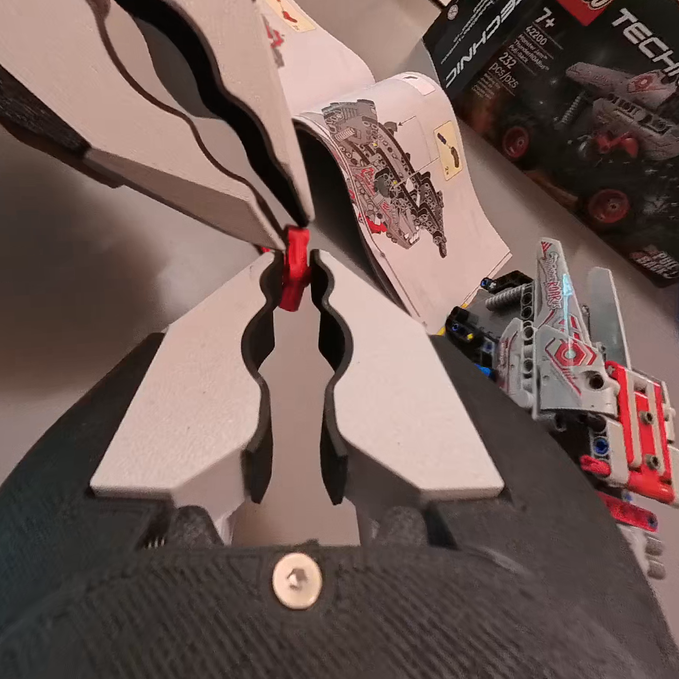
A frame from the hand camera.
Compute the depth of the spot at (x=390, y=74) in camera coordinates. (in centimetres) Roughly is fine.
34 centimetres

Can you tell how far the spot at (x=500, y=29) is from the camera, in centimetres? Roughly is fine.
31 centimetres

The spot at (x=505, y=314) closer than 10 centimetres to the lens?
No

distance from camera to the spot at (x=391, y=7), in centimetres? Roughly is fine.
38 centimetres

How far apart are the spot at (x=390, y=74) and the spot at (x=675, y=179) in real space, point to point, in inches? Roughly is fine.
9 inches

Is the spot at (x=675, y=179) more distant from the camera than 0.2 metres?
Yes

